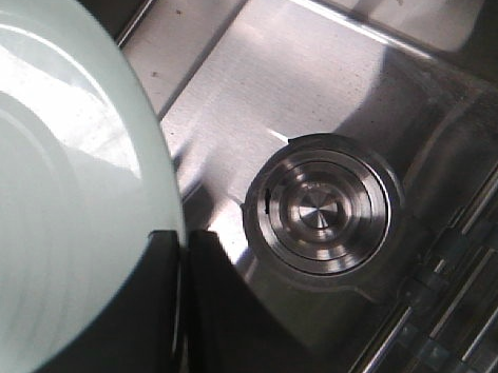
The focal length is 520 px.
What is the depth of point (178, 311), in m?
0.10
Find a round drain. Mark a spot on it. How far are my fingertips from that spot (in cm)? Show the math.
Where the fingertips would meet: at (186, 265), depth ≈ 12.0 cm
Round drain: at (323, 202), depth ≈ 42.9 cm
Forward = object depth - fingertip depth = 42.9 - 12.0 = 30.9 cm
Right of the fingertips ≈ 11.3 cm
Down from the fingertips ≈ 2.4 cm
Straight-line distance = √(forward² + right² + down²) = √(30.9² + 11.3² + 2.4²) = 33.0 cm
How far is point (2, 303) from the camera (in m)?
0.15
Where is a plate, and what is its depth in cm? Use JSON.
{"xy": [11, 173], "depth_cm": 15.5}
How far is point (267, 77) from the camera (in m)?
0.49
